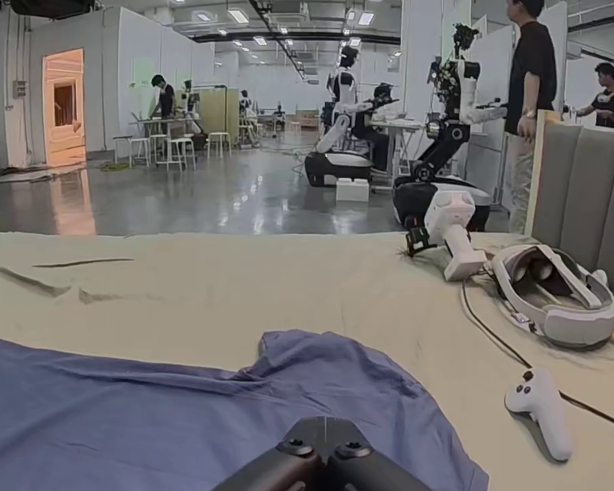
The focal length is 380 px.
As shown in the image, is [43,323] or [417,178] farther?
[417,178]

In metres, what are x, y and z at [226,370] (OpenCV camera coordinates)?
(-0.106, 0.161, 0.470)

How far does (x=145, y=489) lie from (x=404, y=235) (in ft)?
2.970

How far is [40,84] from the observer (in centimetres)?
575.9

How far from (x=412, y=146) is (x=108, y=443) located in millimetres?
4592

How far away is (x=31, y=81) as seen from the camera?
5736mm

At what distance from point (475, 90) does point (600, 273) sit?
6.590 ft

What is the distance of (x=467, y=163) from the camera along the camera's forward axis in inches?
160.92

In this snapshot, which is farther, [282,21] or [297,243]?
[282,21]

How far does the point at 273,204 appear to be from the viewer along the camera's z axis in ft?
11.055

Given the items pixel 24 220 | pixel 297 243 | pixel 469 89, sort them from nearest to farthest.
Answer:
pixel 297 243 → pixel 469 89 → pixel 24 220

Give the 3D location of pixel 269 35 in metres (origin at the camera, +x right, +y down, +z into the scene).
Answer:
(-0.738, -3.938, 6.443)

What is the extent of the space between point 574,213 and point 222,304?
84.2 centimetres

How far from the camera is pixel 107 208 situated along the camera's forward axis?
3341mm

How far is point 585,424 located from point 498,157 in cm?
350.4

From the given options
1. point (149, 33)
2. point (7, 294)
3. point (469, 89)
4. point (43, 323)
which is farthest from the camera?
point (149, 33)

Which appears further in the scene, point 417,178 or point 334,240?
point 417,178

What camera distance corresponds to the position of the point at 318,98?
21.807ft

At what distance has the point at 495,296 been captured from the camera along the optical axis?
0.680 m

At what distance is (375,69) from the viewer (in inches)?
253.80

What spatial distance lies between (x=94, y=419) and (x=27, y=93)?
817.5cm

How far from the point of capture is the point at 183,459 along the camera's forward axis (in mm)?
333

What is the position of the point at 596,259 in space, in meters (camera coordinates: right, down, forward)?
(0.660, 0.028, 0.704)
